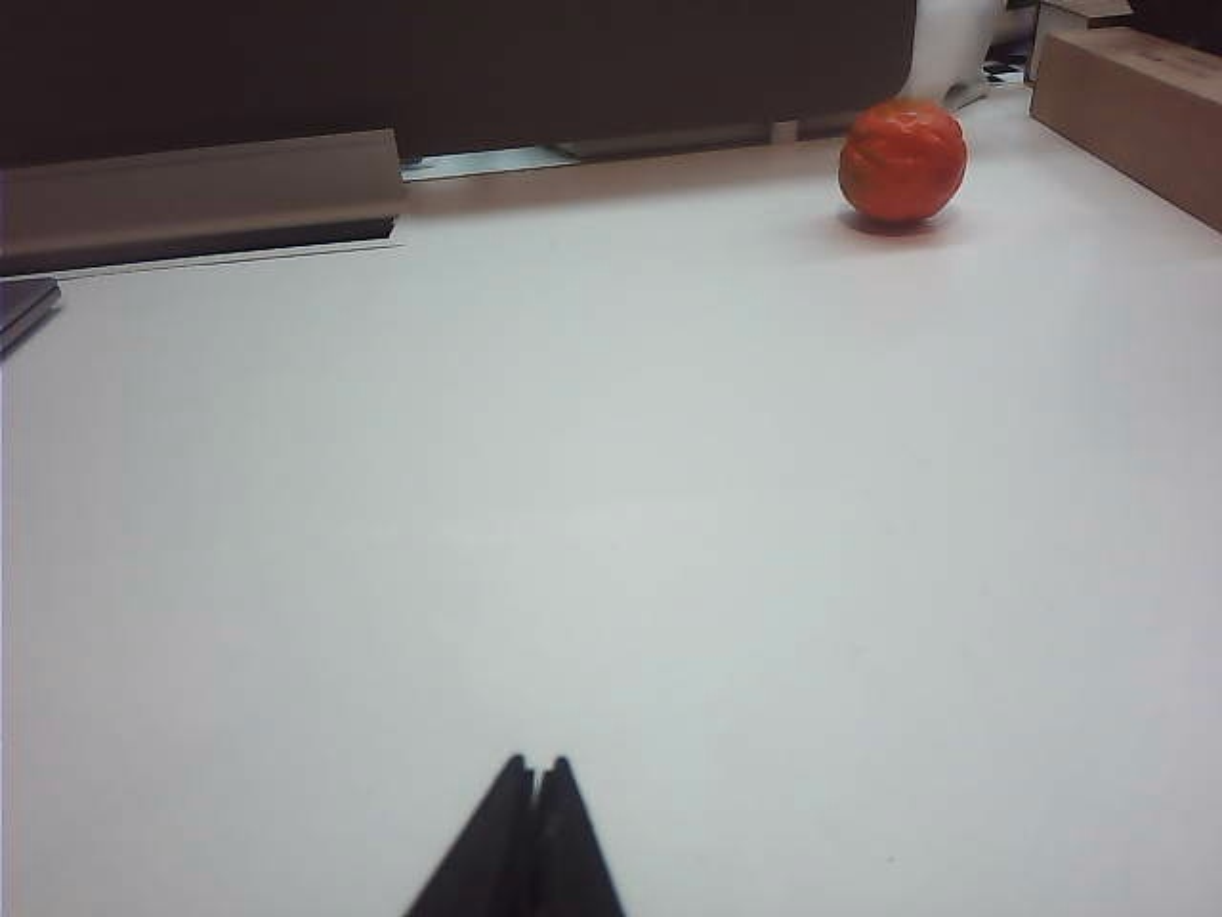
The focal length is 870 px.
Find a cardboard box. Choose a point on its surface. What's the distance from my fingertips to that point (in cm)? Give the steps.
Where the fingertips would meet: pixel (540, 793), depth: about 9.6 cm
Cardboard box: pixel (1135, 98), depth: about 60.1 cm
Forward = object depth - fingertip depth = 60.1 - 9.6 = 50.5 cm
Right of the fingertips: about 36.3 cm
Down from the fingertips: about -28.4 cm
Total distance = sqrt(forward^2 + right^2 + down^2) = sqrt(50.5^2 + 36.3^2 + (-28.4)^2) = 68.4 cm
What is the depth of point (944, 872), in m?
0.218
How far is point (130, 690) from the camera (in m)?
0.292
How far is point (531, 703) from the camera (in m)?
0.272
